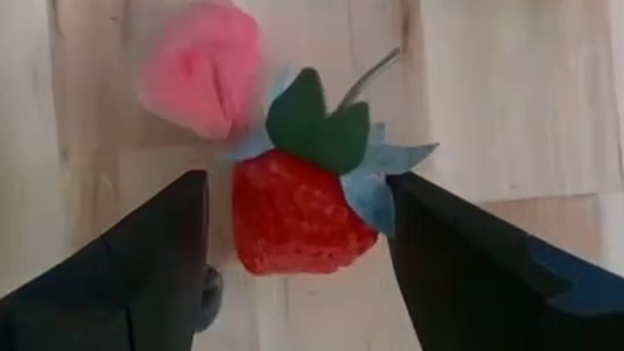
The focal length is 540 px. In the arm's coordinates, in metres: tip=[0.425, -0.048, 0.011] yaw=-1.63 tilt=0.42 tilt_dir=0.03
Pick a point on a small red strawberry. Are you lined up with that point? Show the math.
Small red strawberry: pixel (292, 211)
Where the gripper would land: (302, 192)
Error right in the image ≈ -0.003 m
Error up in the image ≈ -0.003 m
Image right, in the arm's axes = (cos(yaw), sin(yaw)) = (cos(-1.63), sin(-1.63)) = (-0.059, -0.998)
Image up, in the arm's axes = (-sin(yaw), cos(yaw)) = (0.998, -0.059)
Move = error right · image right + error up · image up = -0.003 · (-0.059, -0.998) + (-0.003) · (0.998, -0.059) = (-0.003, 0.003) m
Target = tip + move = (0.425, -0.048) + (-0.003, 0.003) = (0.422, -0.045) m
Distance to move = √((-0.003)² + 0.003²) = 0.004 m
Lined up (within 0.02 m)? 0.004 < 0.02, so yes
